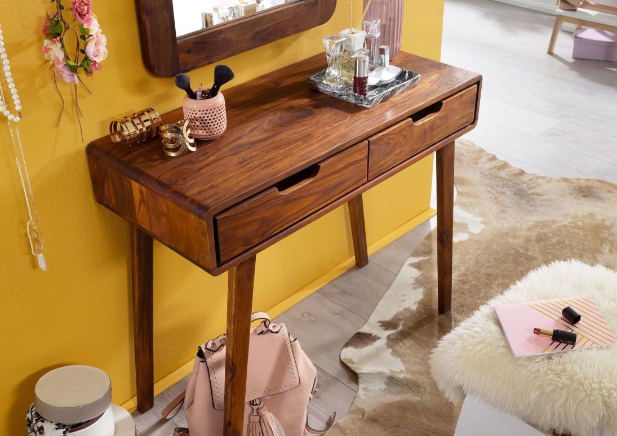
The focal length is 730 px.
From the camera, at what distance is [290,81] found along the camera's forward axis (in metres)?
1.87

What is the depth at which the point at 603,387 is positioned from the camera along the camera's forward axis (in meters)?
1.43

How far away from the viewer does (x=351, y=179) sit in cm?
166

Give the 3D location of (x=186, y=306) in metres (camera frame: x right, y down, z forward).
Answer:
(-0.33, 0.24, 2.00)

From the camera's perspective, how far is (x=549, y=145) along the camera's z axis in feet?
10.8

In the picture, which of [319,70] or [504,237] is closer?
[319,70]

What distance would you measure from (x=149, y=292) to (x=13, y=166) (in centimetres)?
48

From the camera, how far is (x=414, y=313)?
7.62ft

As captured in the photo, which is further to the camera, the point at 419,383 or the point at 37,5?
the point at 419,383

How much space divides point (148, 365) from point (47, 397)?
1.07 ft

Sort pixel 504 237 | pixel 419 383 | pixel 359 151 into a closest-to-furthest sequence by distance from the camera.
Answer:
pixel 359 151
pixel 419 383
pixel 504 237

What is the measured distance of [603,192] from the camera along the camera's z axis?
9.55 ft

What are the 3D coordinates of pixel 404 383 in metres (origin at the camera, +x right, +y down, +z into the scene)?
(0.27, 0.46, 2.06)

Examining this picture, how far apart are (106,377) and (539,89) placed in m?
2.88

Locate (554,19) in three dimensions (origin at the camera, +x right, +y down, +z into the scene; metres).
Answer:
(1.61, -1.30, 4.73)

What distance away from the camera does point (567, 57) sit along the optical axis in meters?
4.18

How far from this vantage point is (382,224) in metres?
2.63

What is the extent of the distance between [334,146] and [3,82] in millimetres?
678

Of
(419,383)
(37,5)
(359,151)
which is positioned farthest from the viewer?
(419,383)

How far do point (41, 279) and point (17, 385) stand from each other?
26 cm

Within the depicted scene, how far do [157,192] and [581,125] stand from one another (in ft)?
8.47

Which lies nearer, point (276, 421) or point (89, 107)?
point (89, 107)

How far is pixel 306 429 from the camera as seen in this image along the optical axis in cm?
192
